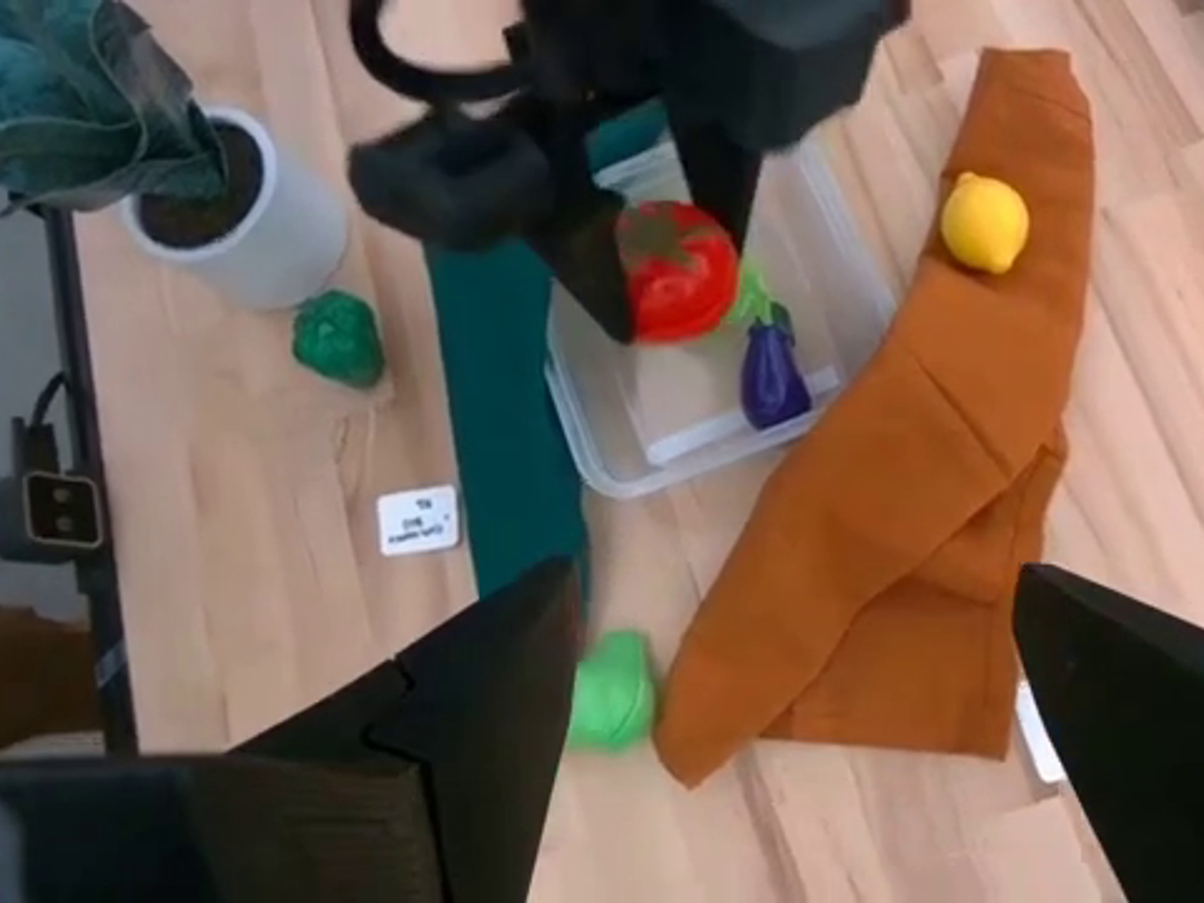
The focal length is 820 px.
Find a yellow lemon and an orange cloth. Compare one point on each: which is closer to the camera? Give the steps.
Yellow lemon: pixel (984, 219), depth: about 42.4 cm
Orange cloth: pixel (921, 477), depth: about 38.0 cm
Comparison: 38.0 < 42.4
Closer: orange cloth
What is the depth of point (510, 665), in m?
0.077
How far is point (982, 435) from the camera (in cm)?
38.2
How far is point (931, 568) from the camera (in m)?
0.387
